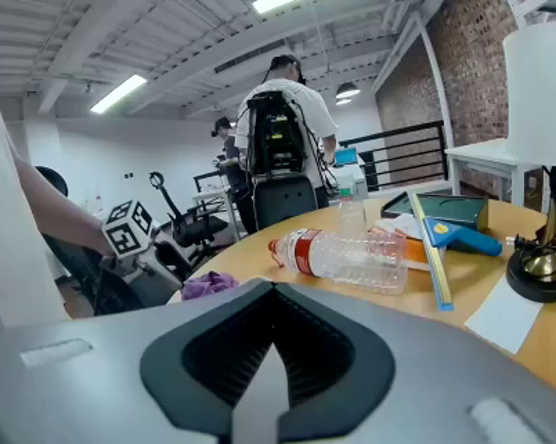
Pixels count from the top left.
The surface at x=465, y=237 and the surface at x=375, y=40 are 4.48 m apart.
The straight-line distance between the surface at x=412, y=137 and the surface at x=101, y=80 is 5.08 m.
Of the pair the surface at x=186, y=54 and the surface at x=465, y=237, the one farther out is the surface at x=186, y=54.
In this image, the depth of the surface at x=412, y=137 is roughly 2.91 m.
The distance from the camera to the surface at x=101, y=80 comes out to 2.12 m.
Comparing the surface at x=375, y=40 with the surface at x=219, y=4, the object at greater depth is the surface at x=375, y=40.
